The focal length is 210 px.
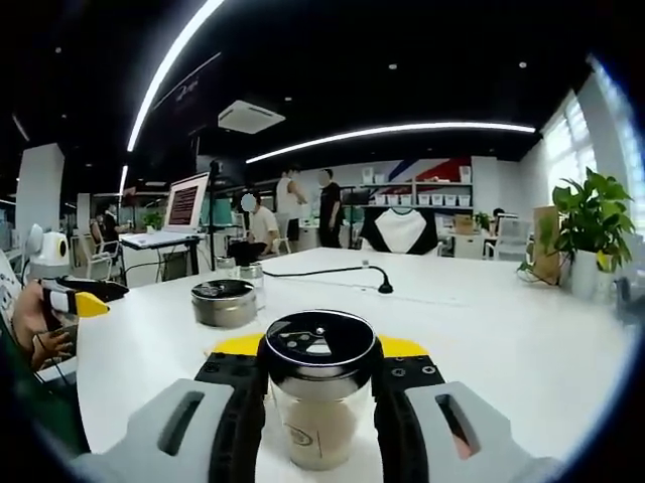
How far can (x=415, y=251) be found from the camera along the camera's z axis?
1.14m

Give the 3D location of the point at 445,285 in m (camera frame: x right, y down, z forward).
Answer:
(0.340, 0.119, 0.498)

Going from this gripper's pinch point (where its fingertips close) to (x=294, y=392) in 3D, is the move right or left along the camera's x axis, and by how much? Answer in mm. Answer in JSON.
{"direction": "left", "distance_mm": 23}

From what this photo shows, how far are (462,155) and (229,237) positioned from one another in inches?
193.47

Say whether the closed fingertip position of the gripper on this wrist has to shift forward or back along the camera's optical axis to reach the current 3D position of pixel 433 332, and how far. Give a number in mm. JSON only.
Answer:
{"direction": "forward", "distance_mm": 151}

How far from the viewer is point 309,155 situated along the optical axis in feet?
17.52

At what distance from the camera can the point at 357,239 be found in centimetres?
424.9

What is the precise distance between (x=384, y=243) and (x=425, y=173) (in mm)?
4041

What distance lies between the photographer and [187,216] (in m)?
0.71

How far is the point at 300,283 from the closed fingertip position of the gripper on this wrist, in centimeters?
44.6

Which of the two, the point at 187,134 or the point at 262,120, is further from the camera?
the point at 262,120

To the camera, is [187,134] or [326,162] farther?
[326,162]

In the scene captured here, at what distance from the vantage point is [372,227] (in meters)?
1.26

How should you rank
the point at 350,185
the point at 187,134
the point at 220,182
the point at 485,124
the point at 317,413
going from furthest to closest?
the point at 350,185 → the point at 485,124 → the point at 220,182 → the point at 187,134 → the point at 317,413

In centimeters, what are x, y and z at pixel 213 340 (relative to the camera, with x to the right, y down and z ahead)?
(-7.9, 7.3, 13.0)

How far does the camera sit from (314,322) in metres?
0.11

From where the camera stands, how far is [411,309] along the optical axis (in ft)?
1.23

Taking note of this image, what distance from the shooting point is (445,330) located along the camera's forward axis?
0.28 m

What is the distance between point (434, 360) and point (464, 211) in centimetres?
471.5

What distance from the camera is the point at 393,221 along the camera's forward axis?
1.24 m

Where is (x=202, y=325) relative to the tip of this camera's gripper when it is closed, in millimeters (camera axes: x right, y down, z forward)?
(-99, 7, 4)

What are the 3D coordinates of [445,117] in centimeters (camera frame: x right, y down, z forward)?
(215.3, -213.9, 272.4)

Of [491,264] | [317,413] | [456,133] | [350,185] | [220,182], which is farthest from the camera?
[350,185]

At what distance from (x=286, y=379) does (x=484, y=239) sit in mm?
2797

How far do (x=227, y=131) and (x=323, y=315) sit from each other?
399.7 centimetres

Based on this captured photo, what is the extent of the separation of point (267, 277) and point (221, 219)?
1.40 meters
